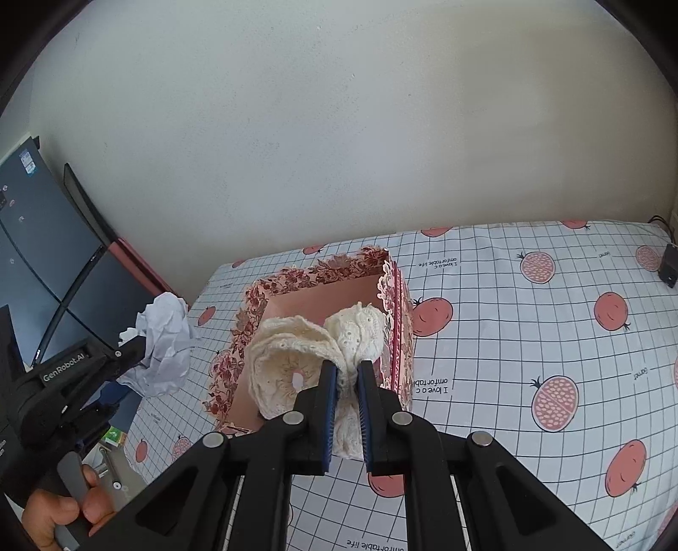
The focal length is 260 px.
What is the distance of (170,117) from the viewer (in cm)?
46.1

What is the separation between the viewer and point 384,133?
1.357ft

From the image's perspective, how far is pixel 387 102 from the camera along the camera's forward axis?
0.361m

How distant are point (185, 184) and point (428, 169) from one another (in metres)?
0.706

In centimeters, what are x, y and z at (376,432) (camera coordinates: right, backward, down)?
(1.0, -7.2, 4.1)

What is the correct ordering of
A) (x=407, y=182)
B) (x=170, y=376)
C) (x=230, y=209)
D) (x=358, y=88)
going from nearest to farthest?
(x=170, y=376)
(x=358, y=88)
(x=407, y=182)
(x=230, y=209)

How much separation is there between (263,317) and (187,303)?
1.376m

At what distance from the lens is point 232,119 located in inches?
17.87

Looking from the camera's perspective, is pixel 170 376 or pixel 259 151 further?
pixel 259 151

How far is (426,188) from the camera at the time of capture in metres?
0.477

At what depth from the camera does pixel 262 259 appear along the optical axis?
27.74 inches

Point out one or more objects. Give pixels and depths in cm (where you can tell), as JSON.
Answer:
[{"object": "plain pale wall", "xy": [339, 127], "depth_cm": 42.8}, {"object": "cream lace scrunchie", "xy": [314, 356]}]

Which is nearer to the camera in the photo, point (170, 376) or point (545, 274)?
point (170, 376)

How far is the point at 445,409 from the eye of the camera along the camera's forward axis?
10.66 inches

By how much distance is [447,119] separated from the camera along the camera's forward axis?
0.349 metres

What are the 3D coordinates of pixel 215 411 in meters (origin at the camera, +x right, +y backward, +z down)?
(-0.165, -0.287, 0.147)

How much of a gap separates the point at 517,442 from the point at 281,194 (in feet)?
2.211

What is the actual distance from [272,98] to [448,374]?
58.2 centimetres
